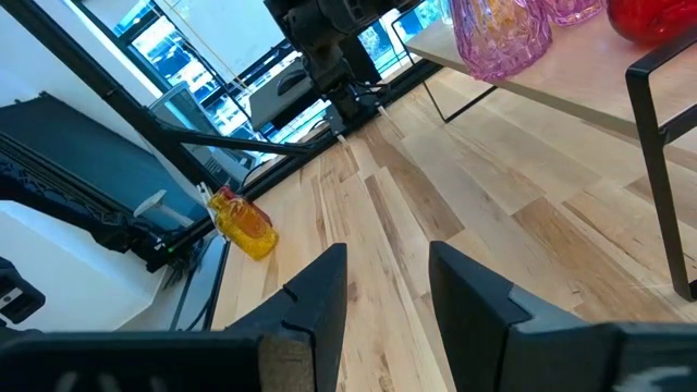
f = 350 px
Operator: Is the straight-line separation between the red vase located at 647,21 and the gripper's fingertips more than 40 centimetres? Write 1 for yes and 0 for no.
Robot: 0
Operator: Name the horizontal side of the gripper, as seen in the picture, where the pink vase located at 502,26 is.
Robot: Right.
